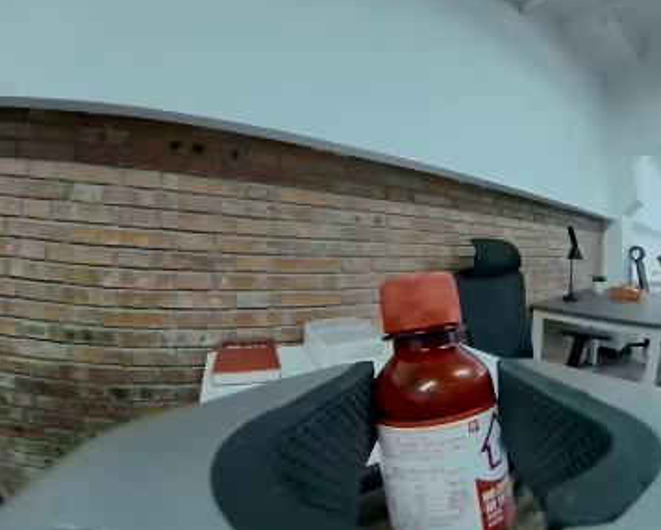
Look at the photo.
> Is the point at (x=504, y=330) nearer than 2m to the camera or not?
yes
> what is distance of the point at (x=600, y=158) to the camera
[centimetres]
145.0cm
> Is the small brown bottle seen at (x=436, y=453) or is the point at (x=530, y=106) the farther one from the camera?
the point at (x=530, y=106)
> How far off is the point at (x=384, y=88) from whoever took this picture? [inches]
33.2in
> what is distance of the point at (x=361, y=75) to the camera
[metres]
0.810m
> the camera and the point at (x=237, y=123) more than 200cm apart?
no
